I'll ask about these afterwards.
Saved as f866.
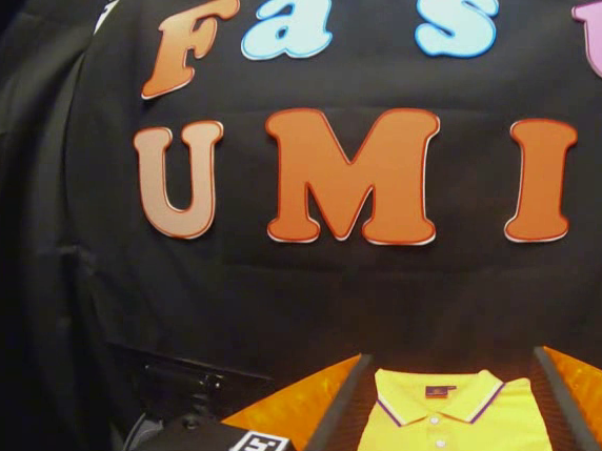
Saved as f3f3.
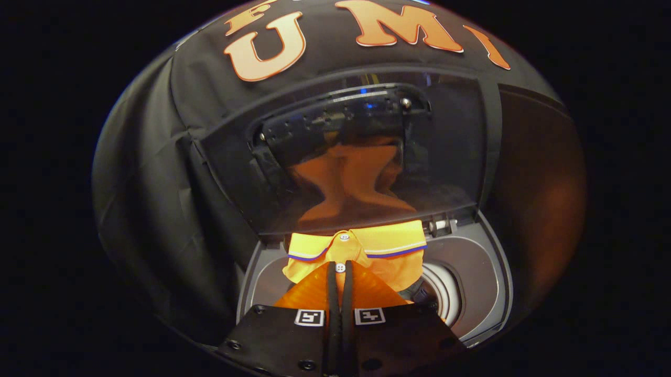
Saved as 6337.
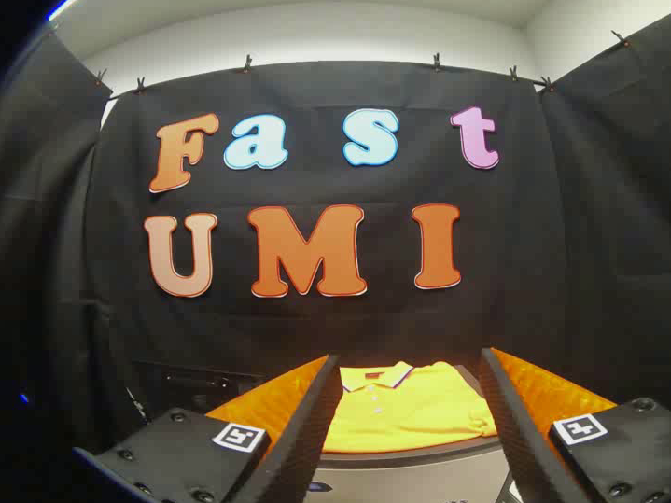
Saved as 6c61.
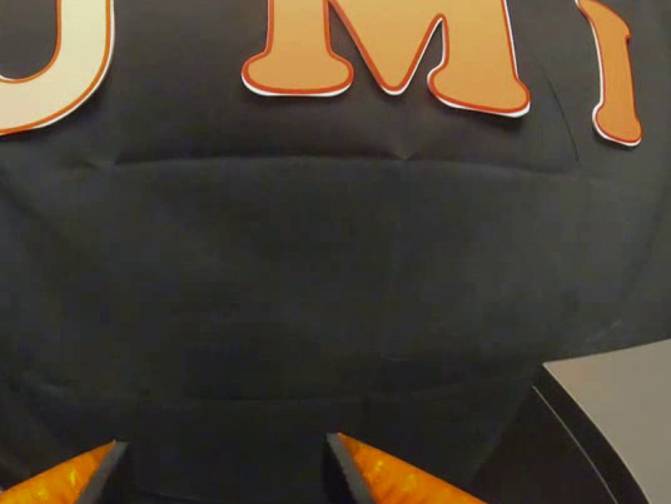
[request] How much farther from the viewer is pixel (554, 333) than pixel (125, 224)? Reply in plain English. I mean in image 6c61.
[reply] About 8.2 inches.
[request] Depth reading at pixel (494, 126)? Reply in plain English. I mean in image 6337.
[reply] 39.6 inches from the camera.
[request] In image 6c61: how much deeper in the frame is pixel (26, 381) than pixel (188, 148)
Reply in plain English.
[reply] I'd say 3.0 inches.
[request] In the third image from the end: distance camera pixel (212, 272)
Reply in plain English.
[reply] Its depth is about 16.5 inches.
